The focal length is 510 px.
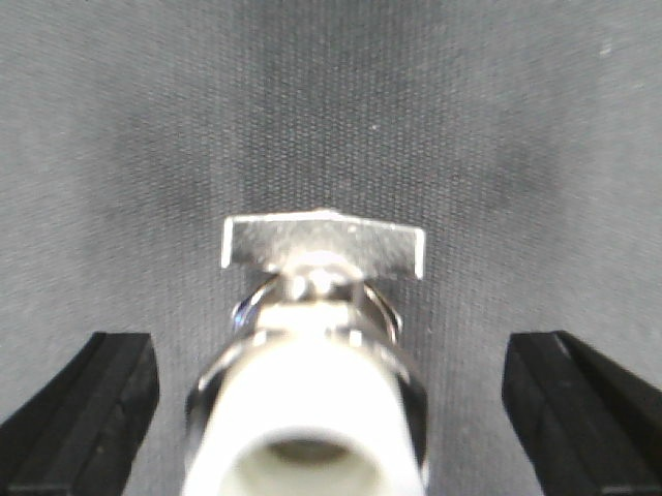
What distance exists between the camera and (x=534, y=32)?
164 millimetres

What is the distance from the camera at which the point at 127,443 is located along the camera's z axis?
9.3 cm

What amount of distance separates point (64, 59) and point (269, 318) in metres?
0.131

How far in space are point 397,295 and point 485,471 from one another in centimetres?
7.6

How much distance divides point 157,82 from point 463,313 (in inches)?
5.24

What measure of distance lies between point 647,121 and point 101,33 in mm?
182

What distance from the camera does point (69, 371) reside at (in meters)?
0.093

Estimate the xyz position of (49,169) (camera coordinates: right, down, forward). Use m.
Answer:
(-0.099, -0.022, 0.182)

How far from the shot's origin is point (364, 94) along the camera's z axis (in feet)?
0.563

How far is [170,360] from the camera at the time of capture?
0.190 metres

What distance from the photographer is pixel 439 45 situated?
6.58 inches

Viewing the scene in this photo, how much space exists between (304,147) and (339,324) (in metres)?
0.091

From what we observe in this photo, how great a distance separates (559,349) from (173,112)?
0.140 m

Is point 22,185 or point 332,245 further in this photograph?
point 22,185

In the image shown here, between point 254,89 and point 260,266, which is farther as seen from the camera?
point 254,89

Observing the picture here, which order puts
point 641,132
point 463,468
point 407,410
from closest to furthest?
point 407,410
point 641,132
point 463,468

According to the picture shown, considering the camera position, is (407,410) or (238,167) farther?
(238,167)

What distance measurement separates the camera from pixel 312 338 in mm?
95

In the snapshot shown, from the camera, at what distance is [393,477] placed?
8.2 cm

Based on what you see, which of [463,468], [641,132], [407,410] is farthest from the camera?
[463,468]

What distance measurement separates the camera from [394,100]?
0.171m

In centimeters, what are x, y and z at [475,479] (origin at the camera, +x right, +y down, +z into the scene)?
(5.4, 9.3, 19.2)

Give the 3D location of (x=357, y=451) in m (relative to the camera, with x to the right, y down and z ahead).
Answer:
(0.005, 0.043, 0.101)
